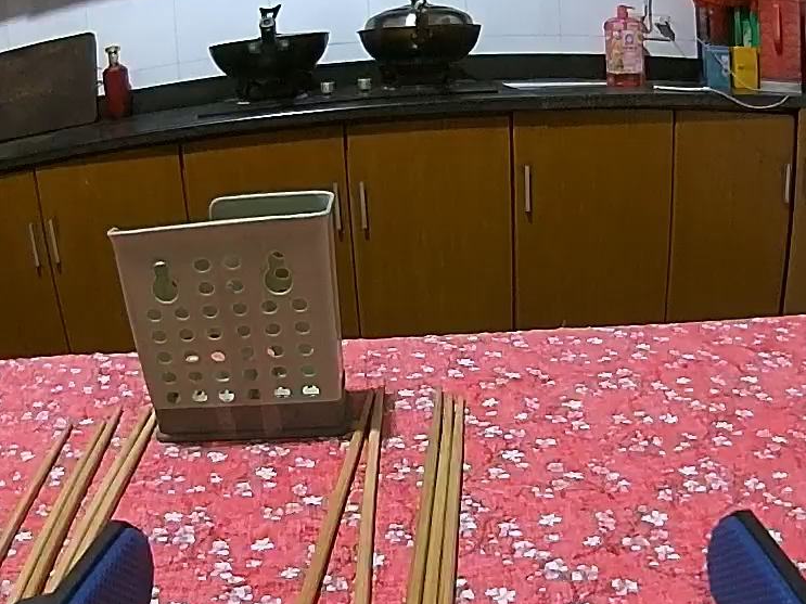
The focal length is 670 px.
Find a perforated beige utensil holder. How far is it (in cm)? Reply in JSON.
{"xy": [230, 304], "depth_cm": 38.7}
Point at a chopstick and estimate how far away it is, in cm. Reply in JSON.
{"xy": [26, 504], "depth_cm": 34.2}
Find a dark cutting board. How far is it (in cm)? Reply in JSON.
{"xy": [38, 88], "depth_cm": 176.6}
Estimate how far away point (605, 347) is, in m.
0.54
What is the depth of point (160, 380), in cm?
40.7
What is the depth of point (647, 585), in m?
0.28
